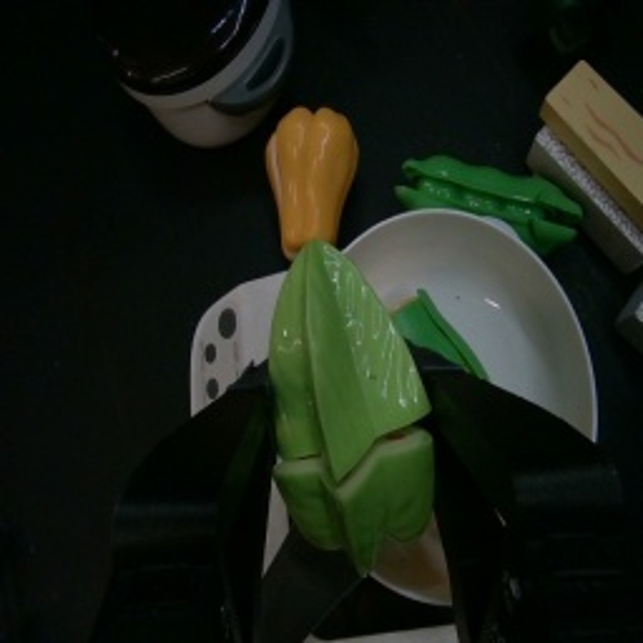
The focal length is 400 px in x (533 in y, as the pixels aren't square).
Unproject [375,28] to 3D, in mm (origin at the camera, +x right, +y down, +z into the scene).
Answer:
(34, -141, 253)

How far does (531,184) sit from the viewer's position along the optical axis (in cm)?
19.4

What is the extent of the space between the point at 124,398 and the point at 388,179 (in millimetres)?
182

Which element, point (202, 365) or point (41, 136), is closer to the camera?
point (202, 365)

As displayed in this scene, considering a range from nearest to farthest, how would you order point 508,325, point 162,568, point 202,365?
point 162,568 < point 508,325 < point 202,365

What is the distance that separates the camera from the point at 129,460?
223 mm

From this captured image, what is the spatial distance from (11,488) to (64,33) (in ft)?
0.828

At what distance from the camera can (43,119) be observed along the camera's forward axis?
0.946 feet

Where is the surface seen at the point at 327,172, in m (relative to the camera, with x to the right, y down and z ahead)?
(0.002, -0.057, 0.203)

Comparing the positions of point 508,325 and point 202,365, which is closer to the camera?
point 508,325

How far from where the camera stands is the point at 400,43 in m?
0.248

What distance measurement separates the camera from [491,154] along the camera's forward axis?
222mm

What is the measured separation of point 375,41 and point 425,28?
0.104 ft

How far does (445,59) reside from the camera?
240 mm

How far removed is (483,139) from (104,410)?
25.1cm

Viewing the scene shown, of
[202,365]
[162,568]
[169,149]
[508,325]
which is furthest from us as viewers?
[169,149]

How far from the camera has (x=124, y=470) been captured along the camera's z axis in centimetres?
22.2

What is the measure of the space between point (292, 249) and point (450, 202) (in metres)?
0.083

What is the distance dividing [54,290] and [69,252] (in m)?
0.021

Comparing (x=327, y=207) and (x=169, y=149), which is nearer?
(x=327, y=207)

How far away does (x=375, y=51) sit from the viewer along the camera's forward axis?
25.0cm

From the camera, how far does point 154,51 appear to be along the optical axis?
20.4cm

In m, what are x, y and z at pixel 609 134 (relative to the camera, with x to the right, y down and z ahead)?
(0.134, -0.065, 0.183)
